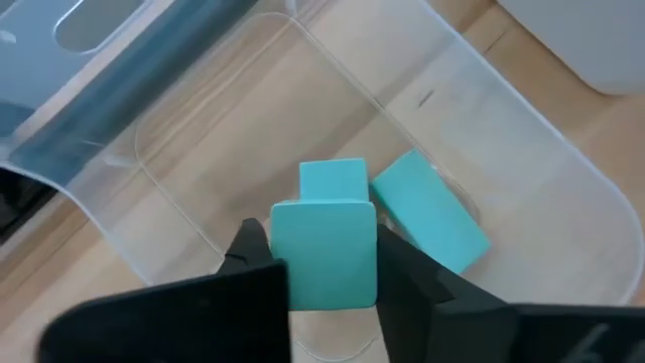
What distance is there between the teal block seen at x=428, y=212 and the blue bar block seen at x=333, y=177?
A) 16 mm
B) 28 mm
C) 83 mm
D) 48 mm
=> D
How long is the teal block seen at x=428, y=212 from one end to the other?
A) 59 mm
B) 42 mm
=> A
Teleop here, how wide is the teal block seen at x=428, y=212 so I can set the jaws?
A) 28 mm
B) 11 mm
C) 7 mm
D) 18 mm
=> A
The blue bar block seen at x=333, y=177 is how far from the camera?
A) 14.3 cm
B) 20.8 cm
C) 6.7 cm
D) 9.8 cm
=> A
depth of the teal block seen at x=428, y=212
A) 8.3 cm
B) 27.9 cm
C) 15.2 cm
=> C
